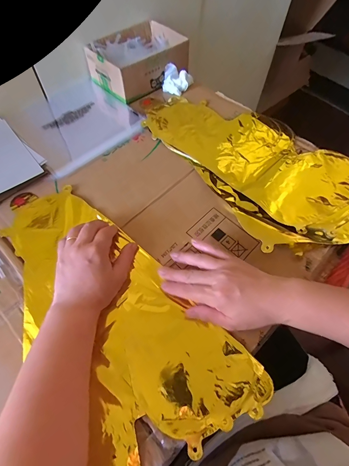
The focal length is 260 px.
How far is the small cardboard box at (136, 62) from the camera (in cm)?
57.1
